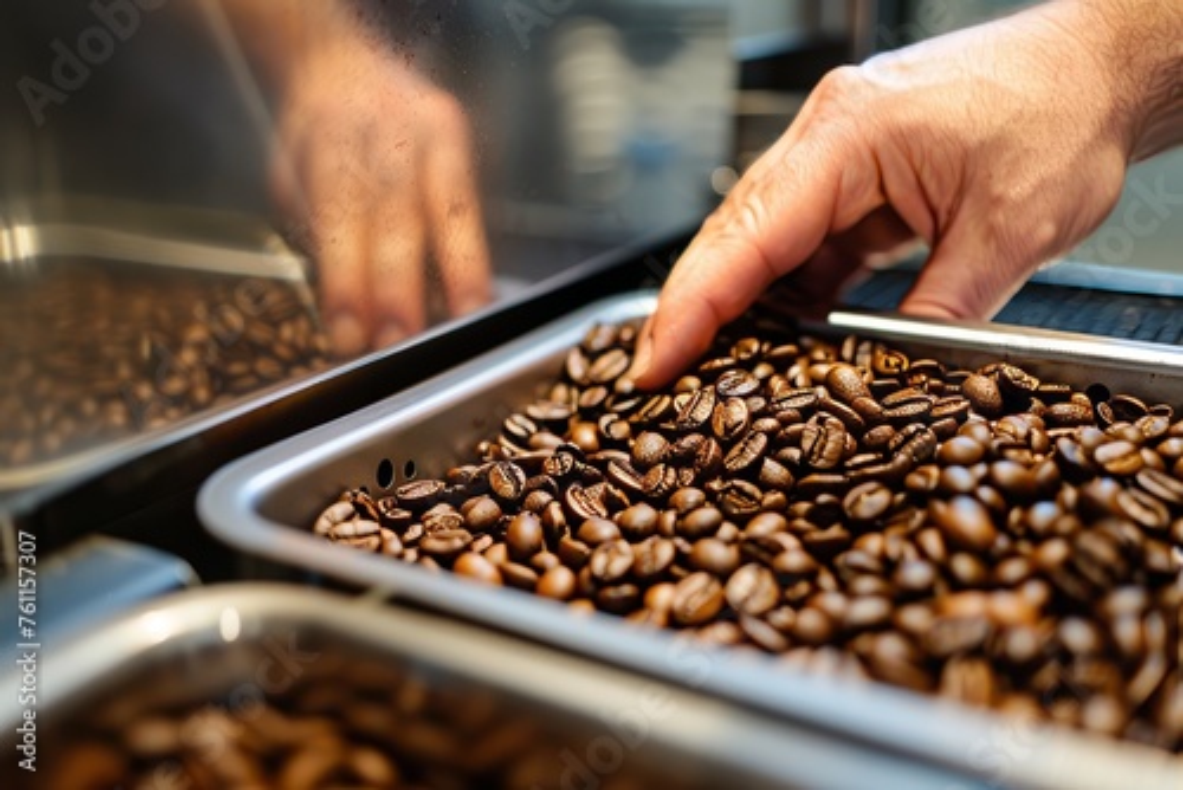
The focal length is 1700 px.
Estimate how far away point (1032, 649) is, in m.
0.238
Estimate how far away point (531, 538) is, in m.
0.283
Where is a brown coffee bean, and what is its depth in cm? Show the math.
Position in the image: (957, 635)
Opposite edges: (923, 644), (992, 627)
Apparent size = sqrt((992 - 923)^2 + (644 - 627)^2) = 71 px
True size ≈ 1.0 cm
Depth = focal length * true size / apparent size = 1700 * 1.0 / 71 = 23.9 cm
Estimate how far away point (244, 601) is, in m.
0.244
